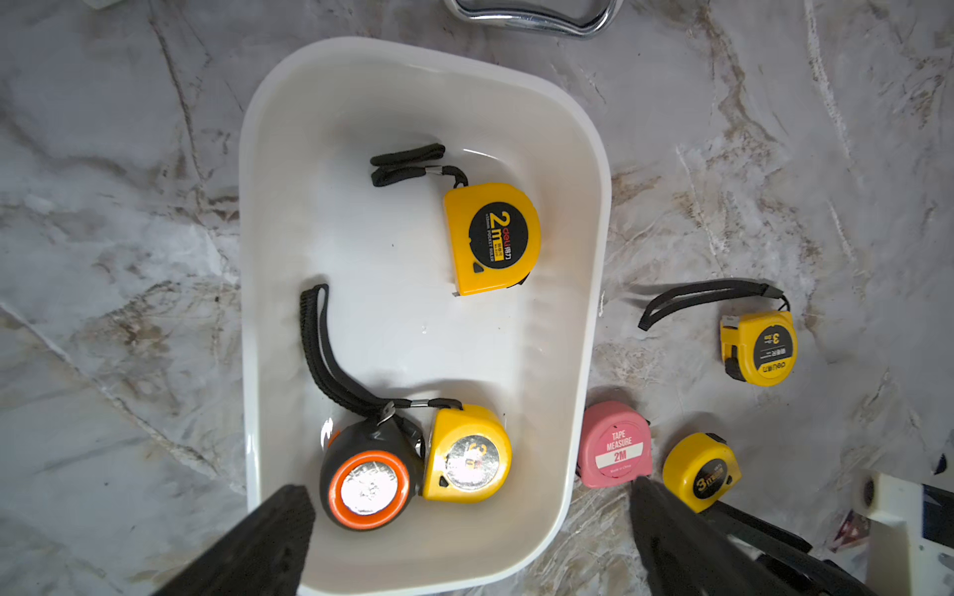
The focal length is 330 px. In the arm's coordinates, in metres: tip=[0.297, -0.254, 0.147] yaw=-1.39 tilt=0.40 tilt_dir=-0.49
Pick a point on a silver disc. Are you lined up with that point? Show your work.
Silver disc: at (467, 453)
Going straight down, the gripper lands at: (420, 358)
Gap right in the picture ≈ 0.025 m
Gap up in the picture ≈ -0.052 m
Picture right, in the arm's axes = (cos(yaw), sin(yaw)) = (cos(-1.39), sin(-1.39)) = (0.180, -0.984)
Picture up, in the arm's axes = (-sin(yaw), cos(yaw)) = (0.984, 0.180)
Move = gap right * picture right + gap up * picture up = 0.025 * (0.180, -0.984) + (-0.052) * (0.984, 0.180) = (-0.047, -0.034) m
Target = tip + move = (0.297, -0.254) + (-0.047, -0.034) = (0.250, -0.288) m
Length of the move = sqrt((-0.047)^2 + (-0.034)^2) = 0.058 m
Lined up (within 0.02 m)? 0.058 >= 0.02, so no
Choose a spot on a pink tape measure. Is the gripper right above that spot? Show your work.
Pink tape measure: at (614, 448)
Going straight down, the gripper lands at: (420, 358)
Gap right in the picture ≈ 0.139 m
Gap up in the picture ≈ -0.070 m
Picture right, in the arm's axes = (cos(yaw), sin(yaw)) = (cos(-1.39), sin(-1.39)) = (0.180, -0.984)
Picture up, in the arm's axes = (-sin(yaw), cos(yaw)) = (0.984, 0.180)
Move = gap right * picture right + gap up * picture up = 0.139 * (0.180, -0.984) + (-0.070) * (0.984, 0.180) = (-0.044, -0.149) m
Target = tip + move = (0.297, -0.254) + (-0.044, -0.149) = (0.253, -0.403) m
Length of the move = sqrt((-0.044)^2 + (-0.149)^2) = 0.155 m
Lined up (within 0.02 m)? 0.155 >= 0.02, so no
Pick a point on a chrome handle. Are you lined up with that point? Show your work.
Chrome handle: at (527, 20)
Going straight down, the gripper lands at: (420, 358)
Gap right in the picture ≈ 0.065 m
Gap up in the picture ≈ 0.191 m
Picture right, in the arm's axes = (cos(yaw), sin(yaw)) = (cos(-1.39), sin(-1.39)) = (0.180, -0.984)
Picture up, in the arm's axes = (-sin(yaw), cos(yaw)) = (0.984, 0.180)
Move = gap right * picture right + gap up * picture up = 0.065 * (0.180, -0.984) + 0.191 * (0.984, 0.180) = (0.200, -0.030) m
Target = tip + move = (0.297, -0.254) + (0.200, -0.030) = (0.497, -0.284) m
Length of the move = sqrt(0.200^2 + (-0.030)^2) = 0.202 m
Lined up (within 0.02 m)? 0.202 >= 0.02, so no
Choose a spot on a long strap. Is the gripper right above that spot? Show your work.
Long strap: at (708, 291)
Going straight down, the gripper lands at: (420, 358)
Gap right in the picture ≈ 0.230 m
Gap up in the picture ≈ 0.035 m
Picture right, in the arm's axes = (cos(yaw), sin(yaw)) = (cos(-1.39), sin(-1.39)) = (0.180, -0.984)
Picture up, in the arm's axes = (-sin(yaw), cos(yaw)) = (0.984, 0.180)
Move = gap right * picture right + gap up * picture up = 0.230 * (0.180, -0.984) + 0.035 * (0.984, 0.180) = (0.076, -0.220) m
Target = tip + move = (0.297, -0.254) + (0.076, -0.220) = (0.373, -0.474) m
Length of the move = sqrt(0.076^2 + (-0.220)^2) = 0.233 m
Lined up (within 0.02 m)? 0.233 >= 0.02, so no
